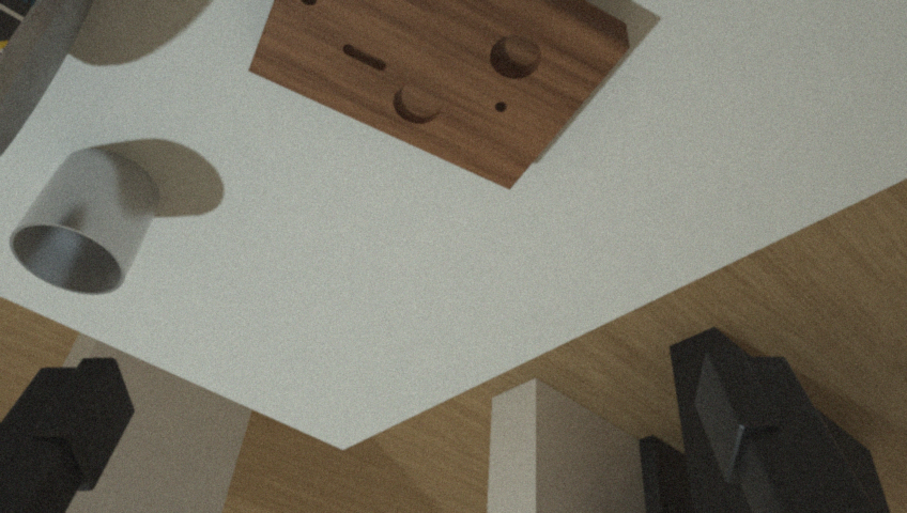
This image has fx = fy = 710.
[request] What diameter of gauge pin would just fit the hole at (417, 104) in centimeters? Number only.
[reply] 2
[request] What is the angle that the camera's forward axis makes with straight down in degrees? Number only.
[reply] 49
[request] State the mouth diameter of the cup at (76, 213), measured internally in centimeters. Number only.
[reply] 4
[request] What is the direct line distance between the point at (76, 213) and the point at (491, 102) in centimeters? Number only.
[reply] 17
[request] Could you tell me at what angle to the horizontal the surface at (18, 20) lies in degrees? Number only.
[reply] 60
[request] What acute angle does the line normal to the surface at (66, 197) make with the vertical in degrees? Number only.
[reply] 89
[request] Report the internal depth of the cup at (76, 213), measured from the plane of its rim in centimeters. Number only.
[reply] 4
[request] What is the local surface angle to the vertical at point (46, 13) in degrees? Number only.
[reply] 14
